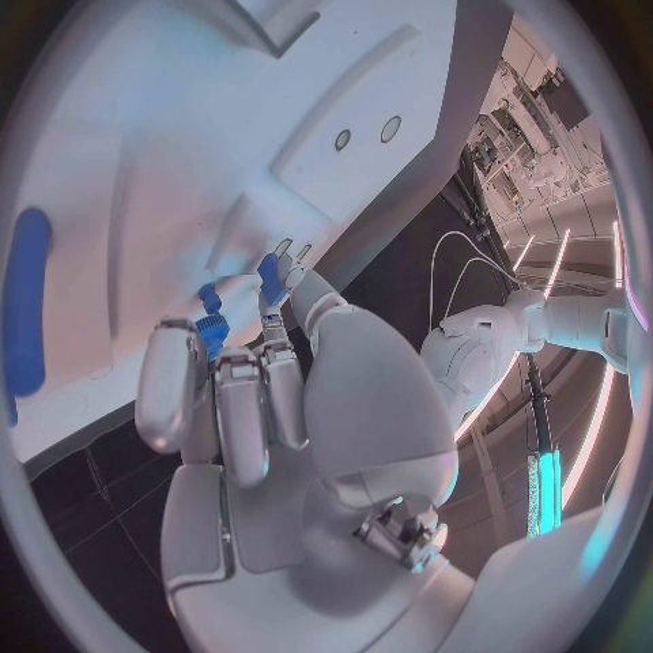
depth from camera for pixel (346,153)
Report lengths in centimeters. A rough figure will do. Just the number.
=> 10
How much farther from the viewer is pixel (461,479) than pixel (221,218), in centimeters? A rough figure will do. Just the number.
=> 172
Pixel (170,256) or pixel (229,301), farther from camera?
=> pixel (229,301)
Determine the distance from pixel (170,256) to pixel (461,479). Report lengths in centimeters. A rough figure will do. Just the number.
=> 322
